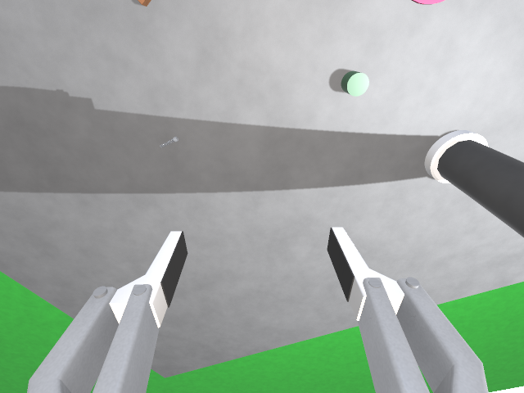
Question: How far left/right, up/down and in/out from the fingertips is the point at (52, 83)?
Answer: Travel 0.296 meters to the left, 0.059 meters up and 0.296 meters forward.

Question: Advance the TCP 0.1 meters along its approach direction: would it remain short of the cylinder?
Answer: Yes.

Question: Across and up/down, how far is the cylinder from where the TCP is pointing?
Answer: 0.138 meters to the right and 0.061 meters up.

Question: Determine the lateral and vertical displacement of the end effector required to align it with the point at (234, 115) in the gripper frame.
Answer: Correction is 0.032 meters to the left and 0.013 meters up.

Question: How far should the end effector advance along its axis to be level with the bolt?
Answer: 0.290 meters forward.

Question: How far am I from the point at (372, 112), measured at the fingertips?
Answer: Distance is 0.343 meters.

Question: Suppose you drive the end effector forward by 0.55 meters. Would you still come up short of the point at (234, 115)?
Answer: No.

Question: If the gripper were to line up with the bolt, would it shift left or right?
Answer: left

